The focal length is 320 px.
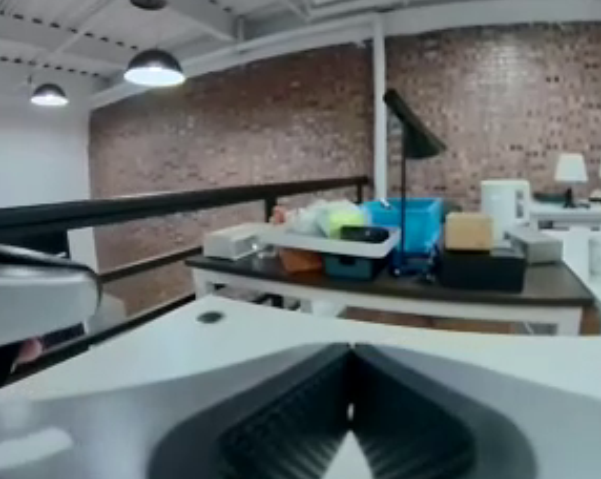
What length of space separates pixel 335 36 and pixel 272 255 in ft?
8.770

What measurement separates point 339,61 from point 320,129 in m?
0.712

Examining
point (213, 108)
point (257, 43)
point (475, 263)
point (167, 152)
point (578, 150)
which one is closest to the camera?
point (475, 263)

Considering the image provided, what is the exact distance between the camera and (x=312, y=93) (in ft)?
9.895

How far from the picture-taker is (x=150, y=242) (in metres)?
4.729

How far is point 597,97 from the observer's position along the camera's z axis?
1718mm

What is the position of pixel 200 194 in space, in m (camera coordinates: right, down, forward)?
(-0.389, -0.168, 1.209)

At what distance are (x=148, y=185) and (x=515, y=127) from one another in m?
4.749

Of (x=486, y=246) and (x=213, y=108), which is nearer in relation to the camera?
(x=486, y=246)

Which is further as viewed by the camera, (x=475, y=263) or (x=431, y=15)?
(x=431, y=15)

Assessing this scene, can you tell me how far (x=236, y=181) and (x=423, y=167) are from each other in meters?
2.153

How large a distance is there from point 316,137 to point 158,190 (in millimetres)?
2626

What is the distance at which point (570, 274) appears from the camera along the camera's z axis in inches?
25.21

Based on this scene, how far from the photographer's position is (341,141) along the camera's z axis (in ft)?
9.731

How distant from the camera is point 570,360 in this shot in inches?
13.59

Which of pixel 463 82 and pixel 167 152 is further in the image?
pixel 167 152

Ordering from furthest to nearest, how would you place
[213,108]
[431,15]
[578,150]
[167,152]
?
[167,152] → [213,108] → [431,15] → [578,150]

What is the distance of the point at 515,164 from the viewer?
2.195 meters

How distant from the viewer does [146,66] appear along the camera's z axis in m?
2.179

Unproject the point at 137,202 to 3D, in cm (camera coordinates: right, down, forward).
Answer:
(-52.5, -10.6, 97.8)

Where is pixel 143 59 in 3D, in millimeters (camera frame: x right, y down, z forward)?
(-1292, -1369, 2181)

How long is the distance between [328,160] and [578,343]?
2868 mm

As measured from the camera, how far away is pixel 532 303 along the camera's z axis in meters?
0.581
